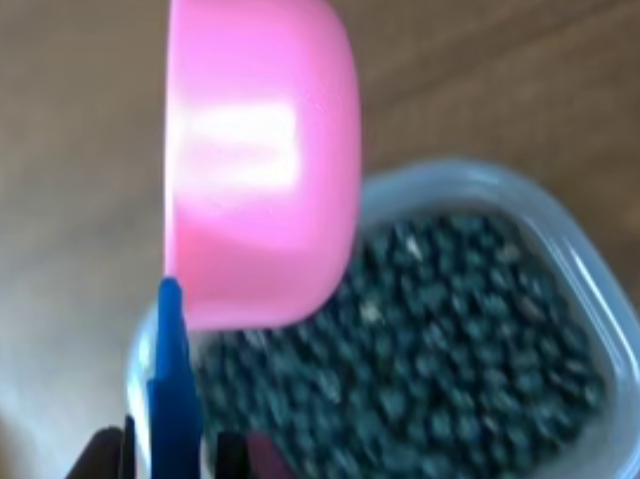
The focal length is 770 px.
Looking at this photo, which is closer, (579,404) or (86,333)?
(579,404)

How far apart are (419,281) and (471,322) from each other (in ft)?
0.070

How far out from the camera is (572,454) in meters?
0.260

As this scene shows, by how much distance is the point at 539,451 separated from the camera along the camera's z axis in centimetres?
26.4

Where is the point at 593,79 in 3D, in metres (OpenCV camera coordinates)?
(0.108, -0.065, 0.326)

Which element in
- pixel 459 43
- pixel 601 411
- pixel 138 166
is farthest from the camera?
pixel 138 166

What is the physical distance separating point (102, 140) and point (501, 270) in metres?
0.205

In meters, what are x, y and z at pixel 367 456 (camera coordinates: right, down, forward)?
(0.015, 0.074, 0.274)

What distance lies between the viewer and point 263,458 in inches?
3.35

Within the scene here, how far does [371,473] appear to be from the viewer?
0.271 metres

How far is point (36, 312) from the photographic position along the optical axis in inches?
14.36

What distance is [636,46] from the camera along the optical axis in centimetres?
32.5

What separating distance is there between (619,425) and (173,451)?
19.9cm

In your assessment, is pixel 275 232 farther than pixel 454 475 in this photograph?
No

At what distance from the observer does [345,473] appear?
0.273 m

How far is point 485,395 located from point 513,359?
0.015 m

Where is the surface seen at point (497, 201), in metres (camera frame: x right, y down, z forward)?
(0.056, -0.013, 0.263)

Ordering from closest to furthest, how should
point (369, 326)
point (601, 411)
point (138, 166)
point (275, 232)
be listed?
1. point (275, 232)
2. point (601, 411)
3. point (369, 326)
4. point (138, 166)

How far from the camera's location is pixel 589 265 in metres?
0.247

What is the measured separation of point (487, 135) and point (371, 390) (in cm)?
12.1

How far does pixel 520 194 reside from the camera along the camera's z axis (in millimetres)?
251

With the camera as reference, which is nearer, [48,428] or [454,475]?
[454,475]
